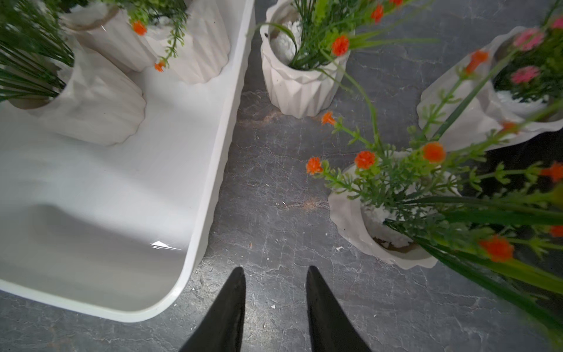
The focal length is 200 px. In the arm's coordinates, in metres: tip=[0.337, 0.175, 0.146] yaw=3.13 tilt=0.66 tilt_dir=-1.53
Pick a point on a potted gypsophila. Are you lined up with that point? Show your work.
Potted gypsophila: at (59, 81)
Spot straight below the gripper: (283, 243)
Offset right in the picture ≈ -0.207 m
Offset up in the picture ≈ 0.143 m
Picture right, in the arm's axes = (cos(yaw), sin(yaw)) = (cos(3.13), sin(3.13)) = (-1.000, 0.012)
Picture up, in the arm's axes = (-sin(yaw), cos(yaw)) = (-0.012, -1.000)
Move = offset right × picture right + offset up × picture up = -0.207 × (-1.000, 0.012) + 0.143 × (-0.012, -1.000) = (0.205, -0.145) m
Target = tip + move = (0.337, 0.175) + (0.205, -0.145) = (0.542, 0.030) m
Distance to move = √(0.205² + (-0.145)²) = 0.251 m
Lined up (within 0.02 m)? 0.251 ≥ 0.02, so no
